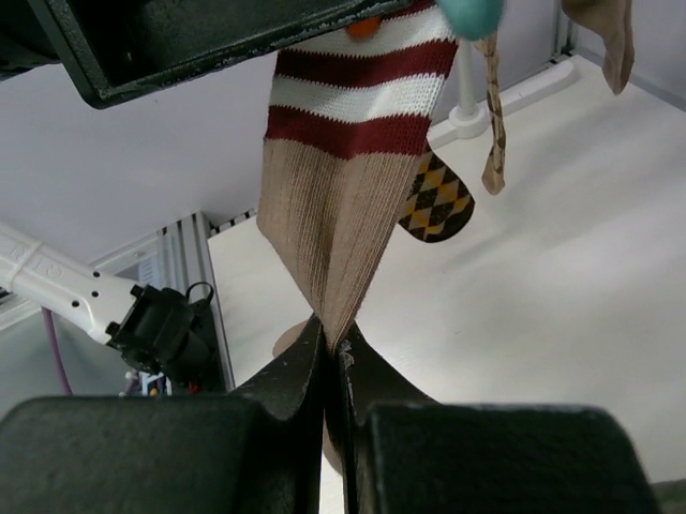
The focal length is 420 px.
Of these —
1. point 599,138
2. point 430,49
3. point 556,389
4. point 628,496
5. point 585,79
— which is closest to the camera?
point 628,496

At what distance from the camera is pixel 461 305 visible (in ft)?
1.642

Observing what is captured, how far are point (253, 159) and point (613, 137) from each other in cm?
55.1

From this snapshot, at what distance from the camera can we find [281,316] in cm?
57.1

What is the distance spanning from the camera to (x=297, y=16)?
0.329 ft

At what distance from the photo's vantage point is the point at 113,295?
441mm

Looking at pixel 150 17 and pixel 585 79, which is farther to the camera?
pixel 585 79

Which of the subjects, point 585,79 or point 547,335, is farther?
point 585,79

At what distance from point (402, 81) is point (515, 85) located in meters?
0.693

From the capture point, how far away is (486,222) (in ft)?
1.840

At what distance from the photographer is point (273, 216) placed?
0.439ft

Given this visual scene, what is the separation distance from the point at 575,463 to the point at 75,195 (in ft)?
2.565

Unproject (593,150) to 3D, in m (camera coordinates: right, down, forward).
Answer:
(0.347, -0.153, 0.576)

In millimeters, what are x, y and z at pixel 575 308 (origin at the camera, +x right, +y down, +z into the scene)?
(254, 53, 456)

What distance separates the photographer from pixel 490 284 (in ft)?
1.656

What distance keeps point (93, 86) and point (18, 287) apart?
15.71 inches

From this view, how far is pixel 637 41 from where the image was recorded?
24.31 inches

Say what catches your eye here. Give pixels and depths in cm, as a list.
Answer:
- tan sock (338,225): 11.6 cm
